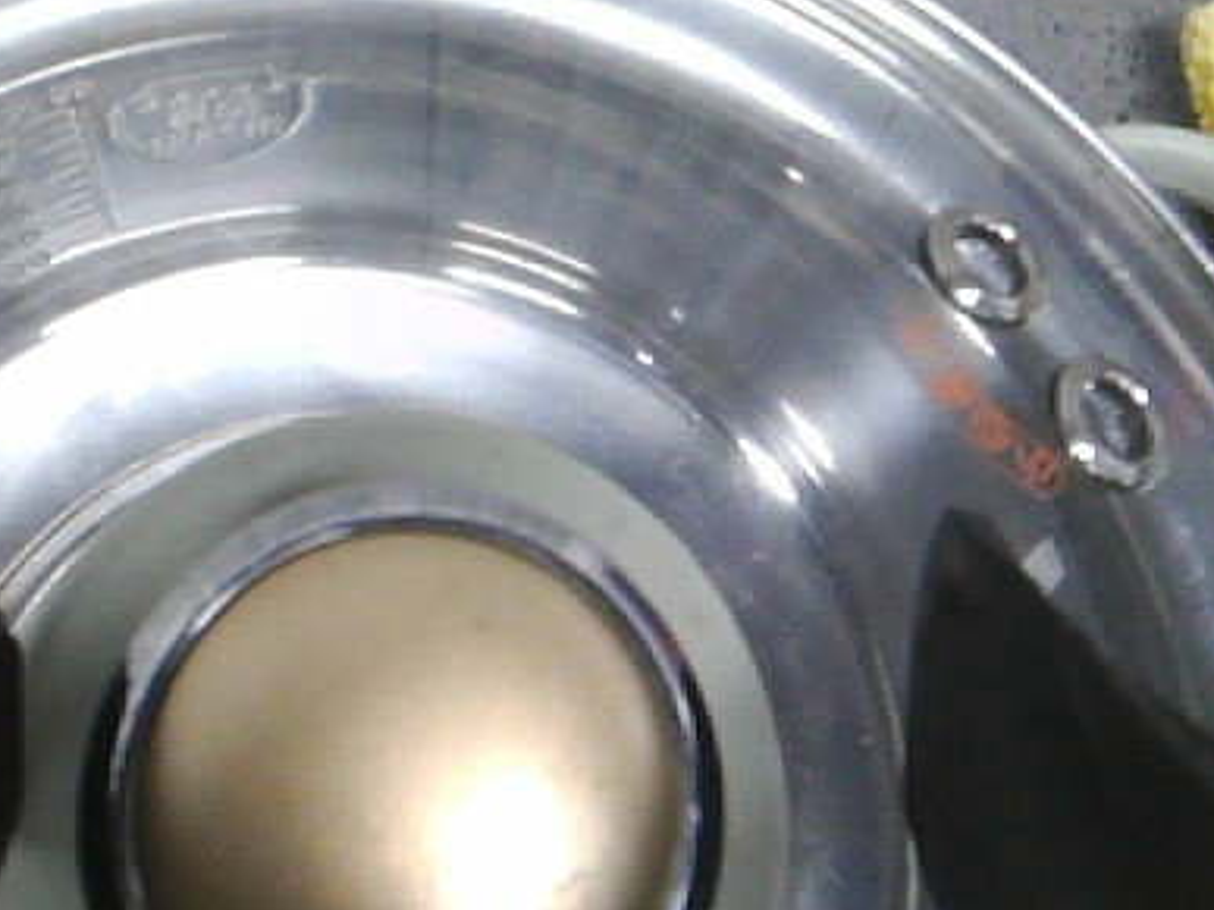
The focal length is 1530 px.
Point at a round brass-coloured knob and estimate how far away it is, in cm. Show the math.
Position in the image: (415, 792)
Edges: (135, 793), (689, 839)
Apparent span = √((689 - 135)² + (839 - 793)²) = 556 px
Actual span ≈ 3.9 cm
Distance = focal length × actual span / apparent span = 1530 × 3.9 / 556 = 10.7 cm
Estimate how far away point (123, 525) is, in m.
0.131
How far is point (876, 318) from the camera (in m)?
0.212
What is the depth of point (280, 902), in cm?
10.5
